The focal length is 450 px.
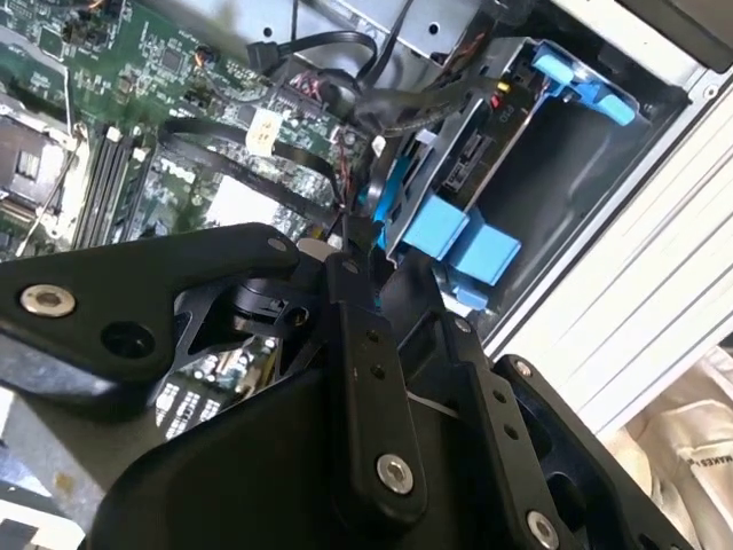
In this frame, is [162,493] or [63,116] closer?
[162,493]

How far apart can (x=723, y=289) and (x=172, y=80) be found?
483 millimetres

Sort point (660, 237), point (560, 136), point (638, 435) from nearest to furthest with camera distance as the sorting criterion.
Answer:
point (560, 136) → point (660, 237) → point (638, 435)

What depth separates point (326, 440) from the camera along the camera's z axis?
0.240 ft

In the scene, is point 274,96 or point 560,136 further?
point 274,96

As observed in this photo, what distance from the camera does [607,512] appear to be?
8.1cm

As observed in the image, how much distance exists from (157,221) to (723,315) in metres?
0.504

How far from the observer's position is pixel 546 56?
17.5 cm

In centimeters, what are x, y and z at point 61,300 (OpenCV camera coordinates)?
(-4.5, 0.4, 6.6)

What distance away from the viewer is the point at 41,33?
0.978ft

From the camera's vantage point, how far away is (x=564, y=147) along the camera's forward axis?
25.5 cm

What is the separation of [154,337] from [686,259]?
1.451ft

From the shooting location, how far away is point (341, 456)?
2.60 inches

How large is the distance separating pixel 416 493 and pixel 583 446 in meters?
0.049

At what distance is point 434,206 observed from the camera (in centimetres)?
20.9

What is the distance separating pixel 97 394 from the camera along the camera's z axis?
0.062m

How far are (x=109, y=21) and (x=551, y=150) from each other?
294mm

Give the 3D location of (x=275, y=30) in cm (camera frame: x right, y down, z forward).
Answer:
(-6.1, -16.5, 30.5)

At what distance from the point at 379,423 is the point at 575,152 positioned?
0.730 feet

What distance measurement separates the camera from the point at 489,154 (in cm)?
20.2

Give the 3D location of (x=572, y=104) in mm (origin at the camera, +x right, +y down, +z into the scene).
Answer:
(122, -100, 265)

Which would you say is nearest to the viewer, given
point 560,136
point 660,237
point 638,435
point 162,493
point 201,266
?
point 162,493

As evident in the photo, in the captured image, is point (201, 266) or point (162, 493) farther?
point (201, 266)
